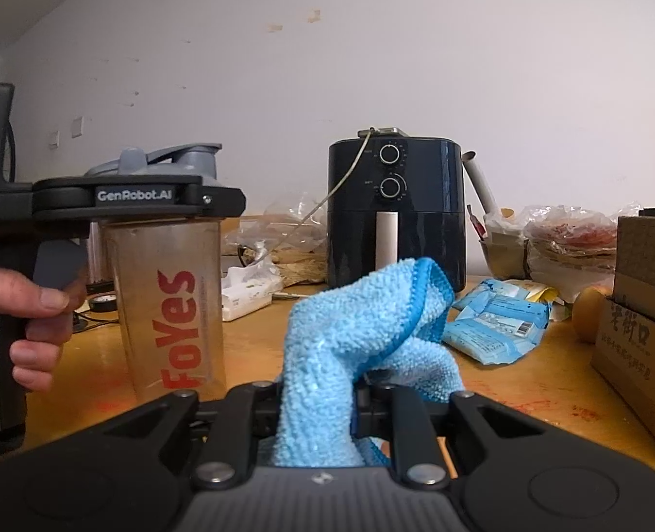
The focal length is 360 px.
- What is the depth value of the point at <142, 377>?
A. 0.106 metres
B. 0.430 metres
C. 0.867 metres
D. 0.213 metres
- D. 0.213 metres
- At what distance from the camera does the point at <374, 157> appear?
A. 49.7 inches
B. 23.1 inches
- B. 23.1 inches
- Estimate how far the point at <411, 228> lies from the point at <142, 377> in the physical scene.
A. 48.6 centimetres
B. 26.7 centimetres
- A. 48.6 centimetres
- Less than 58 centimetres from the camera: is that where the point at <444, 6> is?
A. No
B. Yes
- A. No
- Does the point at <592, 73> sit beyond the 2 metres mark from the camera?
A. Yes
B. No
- B. No
